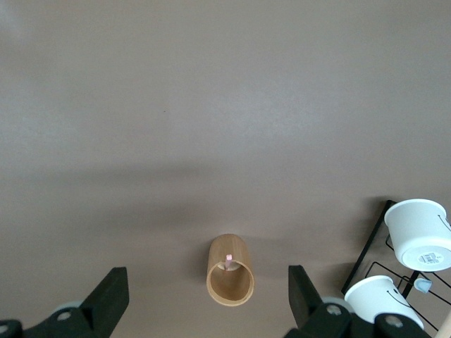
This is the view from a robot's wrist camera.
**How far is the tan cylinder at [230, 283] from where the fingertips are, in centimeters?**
roughly 37.8 cm

